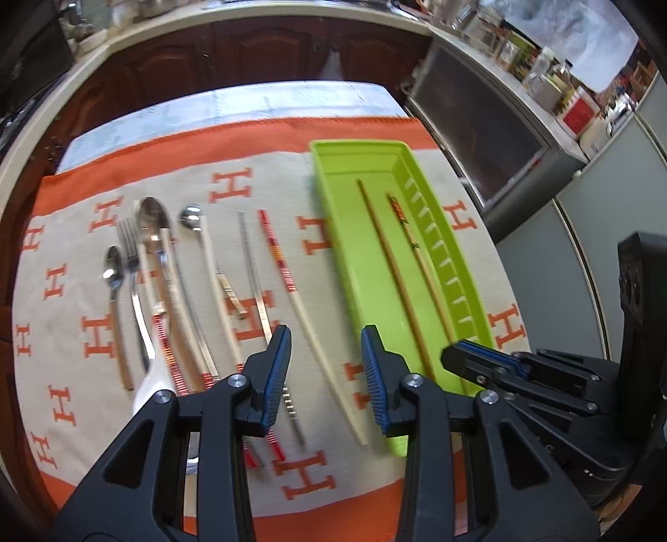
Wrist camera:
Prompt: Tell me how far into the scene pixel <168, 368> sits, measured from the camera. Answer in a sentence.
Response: Pixel <168, 368> sits about 6.6 inches away.

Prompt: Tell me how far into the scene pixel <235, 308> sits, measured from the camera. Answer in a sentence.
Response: Pixel <235, 308> sits about 8.0 inches away.

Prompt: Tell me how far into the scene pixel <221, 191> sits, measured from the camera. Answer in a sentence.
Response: Pixel <221, 191> sits about 9.8 inches away.

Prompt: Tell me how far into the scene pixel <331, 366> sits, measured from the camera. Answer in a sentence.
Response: Pixel <331, 366> sits about 7.8 inches away.

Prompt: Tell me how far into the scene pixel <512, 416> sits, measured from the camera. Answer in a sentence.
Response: Pixel <512, 416> sits about 2.0 inches away.

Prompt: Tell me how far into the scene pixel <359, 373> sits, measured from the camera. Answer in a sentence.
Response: Pixel <359, 373> sits about 7.8 inches away.

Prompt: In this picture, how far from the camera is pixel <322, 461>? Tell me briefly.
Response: Looks like 6.3 inches.

